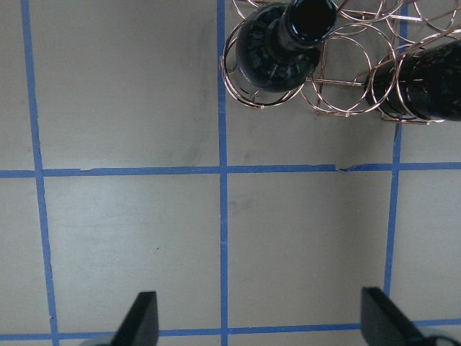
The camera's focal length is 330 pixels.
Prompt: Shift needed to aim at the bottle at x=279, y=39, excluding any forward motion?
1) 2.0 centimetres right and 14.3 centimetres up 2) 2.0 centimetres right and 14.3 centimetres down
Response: 1)

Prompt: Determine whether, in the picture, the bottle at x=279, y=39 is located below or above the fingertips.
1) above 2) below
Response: 1)

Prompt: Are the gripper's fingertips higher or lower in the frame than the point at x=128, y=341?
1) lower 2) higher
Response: 2)

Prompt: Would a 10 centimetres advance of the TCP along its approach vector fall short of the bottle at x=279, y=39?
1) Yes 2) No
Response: 2)

